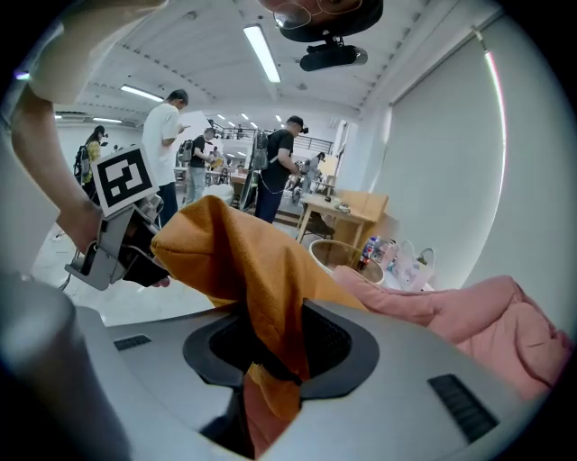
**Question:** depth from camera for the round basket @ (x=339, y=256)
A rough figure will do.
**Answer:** approximately 5 ft

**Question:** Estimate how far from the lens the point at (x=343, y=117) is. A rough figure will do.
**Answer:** approximately 8 ft

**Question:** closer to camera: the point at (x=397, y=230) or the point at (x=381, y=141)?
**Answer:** the point at (x=397, y=230)

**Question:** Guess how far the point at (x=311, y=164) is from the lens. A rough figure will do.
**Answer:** approximately 10 ft

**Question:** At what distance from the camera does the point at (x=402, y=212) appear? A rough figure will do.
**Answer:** approximately 4 ft

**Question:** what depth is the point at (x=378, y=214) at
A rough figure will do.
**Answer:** approximately 4 ft

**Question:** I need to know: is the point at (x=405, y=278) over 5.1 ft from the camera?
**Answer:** no

